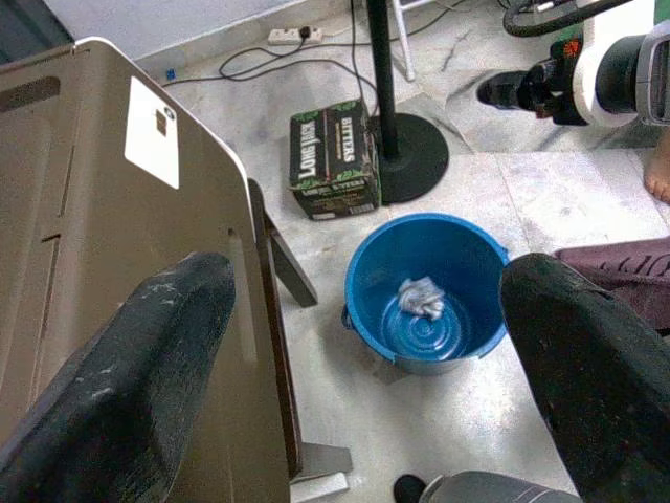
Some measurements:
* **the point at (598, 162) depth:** 39.0 in.
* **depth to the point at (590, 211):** 37.1 in.
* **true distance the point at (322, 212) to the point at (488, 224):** 14.9 in.
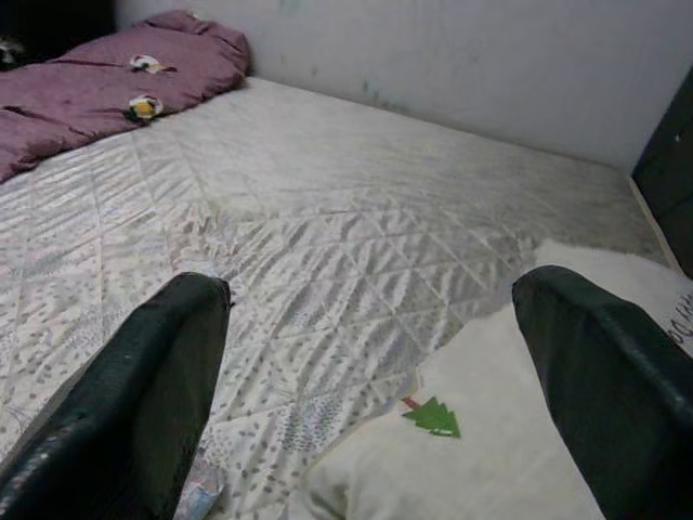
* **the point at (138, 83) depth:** 46.0 in.
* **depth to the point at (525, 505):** 12.0 in.
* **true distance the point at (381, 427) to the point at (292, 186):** 24.8 in.
